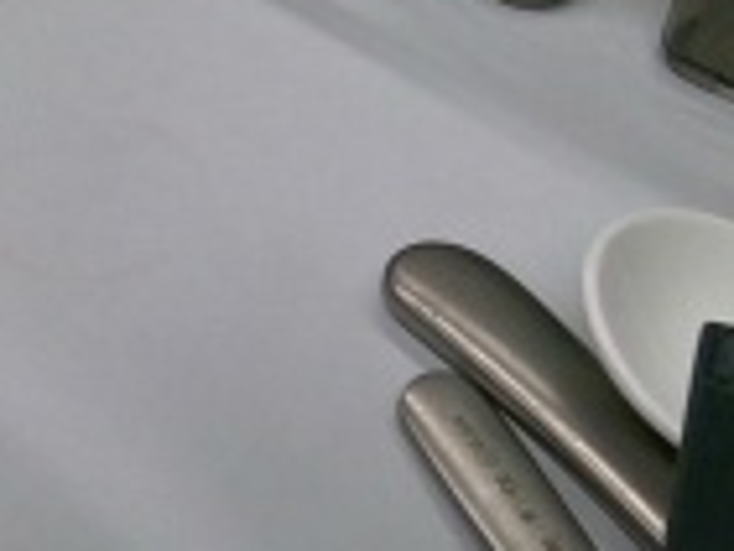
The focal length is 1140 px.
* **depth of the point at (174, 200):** 18.9 cm
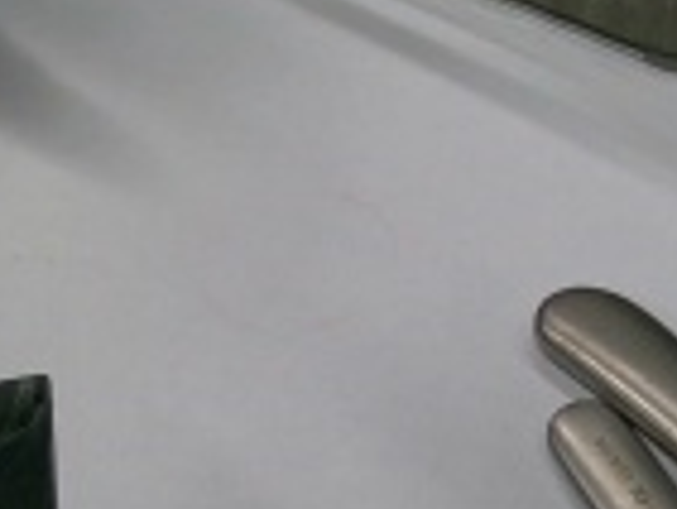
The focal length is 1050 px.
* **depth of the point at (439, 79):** 24.2 cm
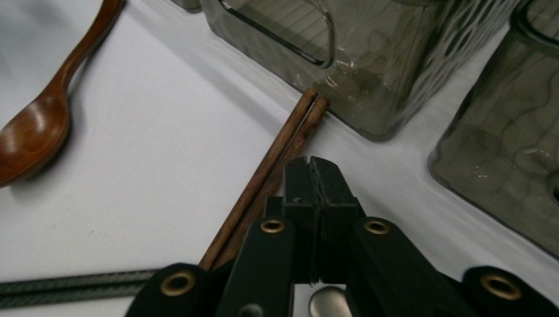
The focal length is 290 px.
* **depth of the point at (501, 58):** 7.7 cm
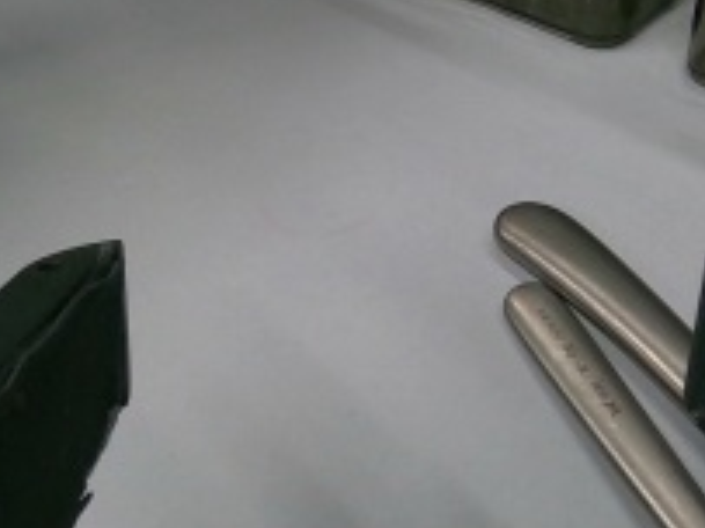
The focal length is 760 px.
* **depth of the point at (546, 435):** 15.0 cm
